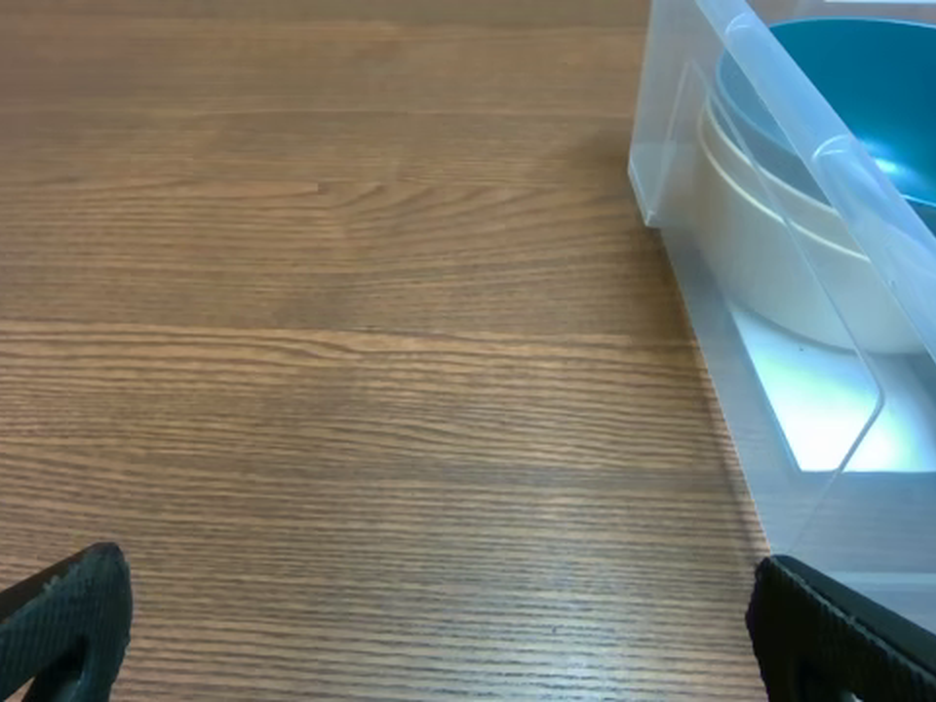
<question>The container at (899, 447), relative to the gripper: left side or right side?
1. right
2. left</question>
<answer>1</answer>
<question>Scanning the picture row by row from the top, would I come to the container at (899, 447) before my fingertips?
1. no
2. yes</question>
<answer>2</answer>
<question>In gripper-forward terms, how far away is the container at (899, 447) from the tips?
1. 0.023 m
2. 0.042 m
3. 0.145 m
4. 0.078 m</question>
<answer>3</answer>
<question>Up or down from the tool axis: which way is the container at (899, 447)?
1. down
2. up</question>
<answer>1</answer>
